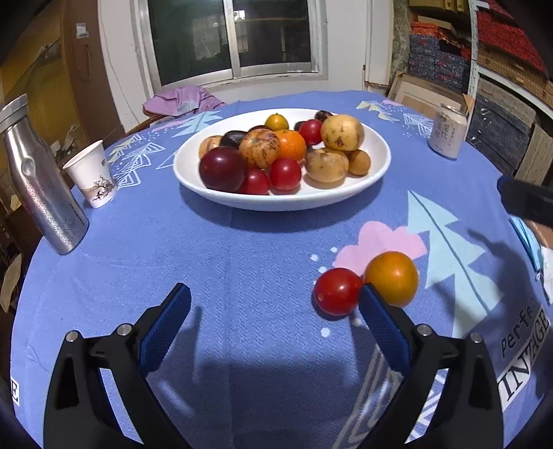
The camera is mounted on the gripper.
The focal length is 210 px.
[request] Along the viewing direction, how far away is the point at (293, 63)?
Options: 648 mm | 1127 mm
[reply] 1127 mm
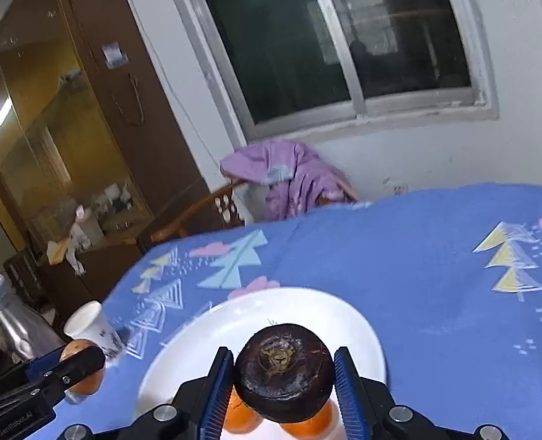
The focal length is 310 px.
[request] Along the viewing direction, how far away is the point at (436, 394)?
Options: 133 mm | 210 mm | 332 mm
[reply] 210 mm
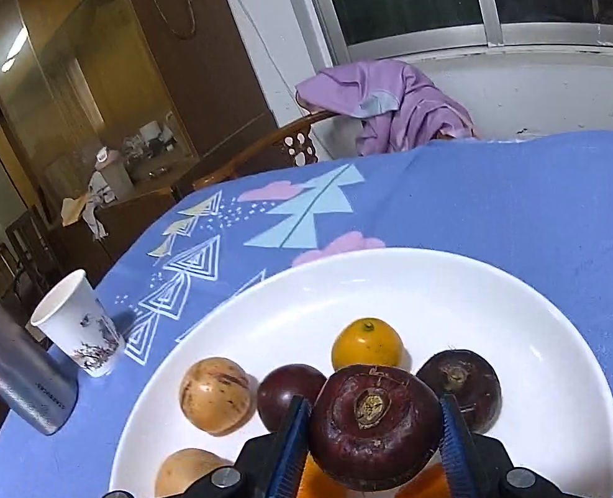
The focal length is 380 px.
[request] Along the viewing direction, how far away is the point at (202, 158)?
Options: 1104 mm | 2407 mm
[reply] 1104 mm
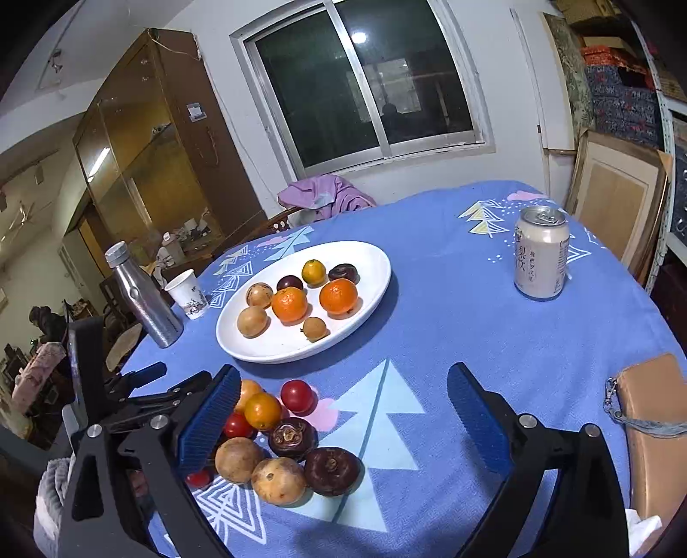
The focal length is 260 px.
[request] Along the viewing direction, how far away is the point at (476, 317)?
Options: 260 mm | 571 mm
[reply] 260 mm
